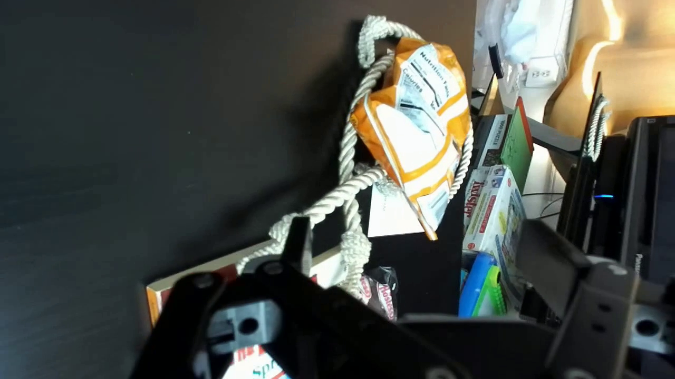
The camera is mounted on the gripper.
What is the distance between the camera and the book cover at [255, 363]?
21.3 cm
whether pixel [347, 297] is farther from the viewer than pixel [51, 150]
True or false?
false
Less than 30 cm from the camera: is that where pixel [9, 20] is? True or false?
true
